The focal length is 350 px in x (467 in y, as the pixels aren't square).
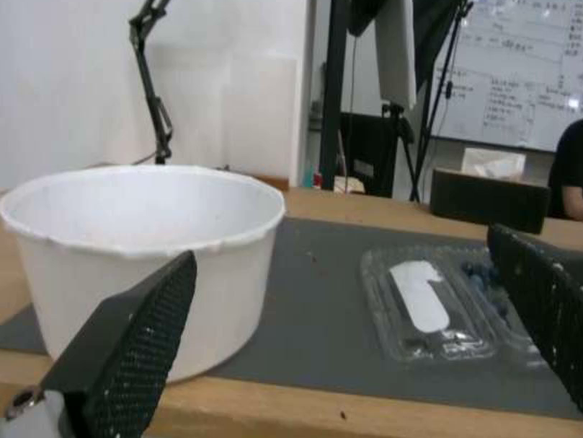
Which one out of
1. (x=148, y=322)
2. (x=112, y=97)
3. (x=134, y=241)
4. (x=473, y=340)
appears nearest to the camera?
(x=148, y=322)

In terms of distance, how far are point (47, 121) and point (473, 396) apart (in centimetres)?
103.1

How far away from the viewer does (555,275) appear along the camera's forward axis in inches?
3.20

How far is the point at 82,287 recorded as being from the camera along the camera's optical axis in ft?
0.766

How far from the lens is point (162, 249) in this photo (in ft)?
0.740

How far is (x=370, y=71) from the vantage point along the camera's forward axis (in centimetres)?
261.0

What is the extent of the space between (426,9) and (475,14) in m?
1.349

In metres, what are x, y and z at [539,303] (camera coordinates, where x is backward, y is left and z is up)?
(-0.088, -0.066, -0.017)

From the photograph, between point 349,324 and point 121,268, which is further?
point 349,324

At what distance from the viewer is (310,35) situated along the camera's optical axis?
2.931ft

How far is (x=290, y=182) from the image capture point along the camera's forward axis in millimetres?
885

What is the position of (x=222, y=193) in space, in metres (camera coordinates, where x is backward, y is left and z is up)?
(-0.423, 0.082, 0.023)

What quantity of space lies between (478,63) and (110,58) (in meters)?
2.381

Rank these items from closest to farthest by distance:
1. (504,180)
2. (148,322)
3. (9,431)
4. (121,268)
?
1. (9,431)
2. (148,322)
3. (121,268)
4. (504,180)

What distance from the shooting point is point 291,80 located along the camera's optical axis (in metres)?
0.796

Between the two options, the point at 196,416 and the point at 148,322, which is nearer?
the point at 148,322

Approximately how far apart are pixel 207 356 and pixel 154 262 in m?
0.081

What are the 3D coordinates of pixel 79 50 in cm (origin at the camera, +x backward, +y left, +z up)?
(-86.5, 51.1, 30.5)

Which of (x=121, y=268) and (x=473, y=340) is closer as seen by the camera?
(x=121, y=268)

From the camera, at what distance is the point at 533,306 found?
91 mm

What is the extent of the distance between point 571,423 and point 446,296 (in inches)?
5.06

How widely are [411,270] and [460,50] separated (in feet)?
7.938

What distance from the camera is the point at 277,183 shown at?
0.839 metres
